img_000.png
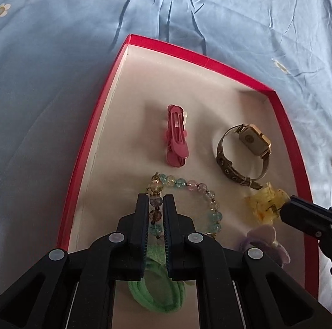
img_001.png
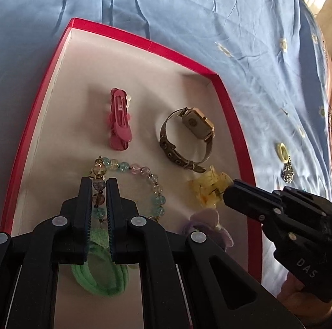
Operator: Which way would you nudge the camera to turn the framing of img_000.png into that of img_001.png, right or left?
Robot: right
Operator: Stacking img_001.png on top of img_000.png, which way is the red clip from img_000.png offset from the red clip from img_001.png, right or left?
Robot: right
